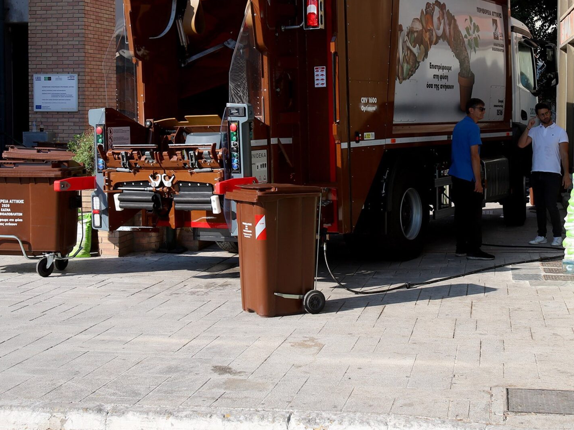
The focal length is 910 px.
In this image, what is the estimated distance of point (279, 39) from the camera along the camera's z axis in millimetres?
8768

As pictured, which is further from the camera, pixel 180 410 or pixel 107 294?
pixel 107 294

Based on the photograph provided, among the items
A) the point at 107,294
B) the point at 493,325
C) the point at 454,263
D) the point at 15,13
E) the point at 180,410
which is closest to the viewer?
the point at 180,410

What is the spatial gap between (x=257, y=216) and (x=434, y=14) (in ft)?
14.6

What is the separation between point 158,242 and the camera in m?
11.1

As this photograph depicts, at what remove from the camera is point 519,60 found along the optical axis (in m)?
13.7

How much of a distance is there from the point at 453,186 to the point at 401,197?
0.77 meters

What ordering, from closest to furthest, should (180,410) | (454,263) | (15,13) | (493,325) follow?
(180,410), (493,325), (454,263), (15,13)

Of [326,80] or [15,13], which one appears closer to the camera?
[326,80]

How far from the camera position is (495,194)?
12.4 metres

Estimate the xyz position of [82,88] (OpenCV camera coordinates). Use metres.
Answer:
(-3.81, -2.38, 16.95)

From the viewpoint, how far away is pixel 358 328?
704cm

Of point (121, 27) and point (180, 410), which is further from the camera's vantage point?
point (121, 27)

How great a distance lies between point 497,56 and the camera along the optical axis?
12.7 meters

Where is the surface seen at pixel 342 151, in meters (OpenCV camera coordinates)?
(0.54, -0.62, 8.93)

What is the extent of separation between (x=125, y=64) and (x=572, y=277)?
5147mm

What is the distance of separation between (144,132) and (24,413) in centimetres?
504

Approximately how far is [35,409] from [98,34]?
13227mm

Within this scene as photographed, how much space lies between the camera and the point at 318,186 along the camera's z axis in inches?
349

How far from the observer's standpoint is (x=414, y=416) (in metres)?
4.85

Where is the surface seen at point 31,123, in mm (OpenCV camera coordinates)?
(-4814, -1727, 17036)

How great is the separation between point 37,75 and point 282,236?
10.9 m

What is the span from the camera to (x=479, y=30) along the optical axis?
471 inches
